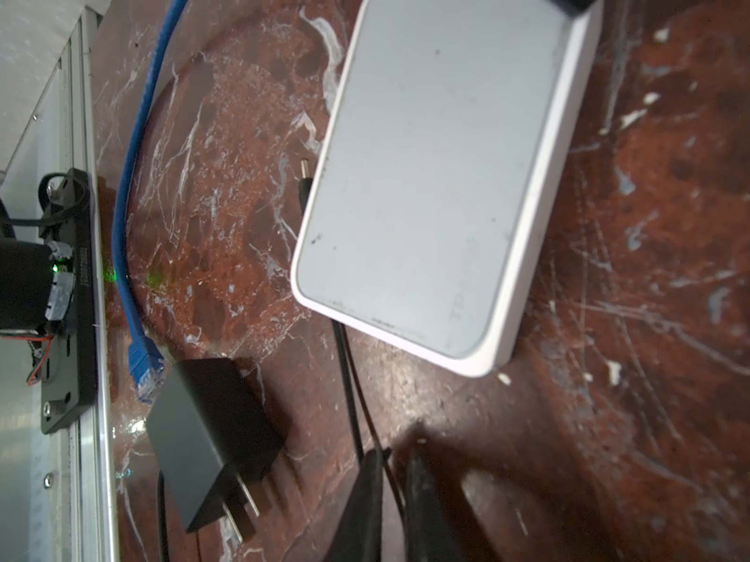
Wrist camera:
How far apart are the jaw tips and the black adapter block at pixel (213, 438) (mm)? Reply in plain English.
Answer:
Measured at the fingertips, my distance to the black adapter block at pixel (213, 438) is 62 millimeters.
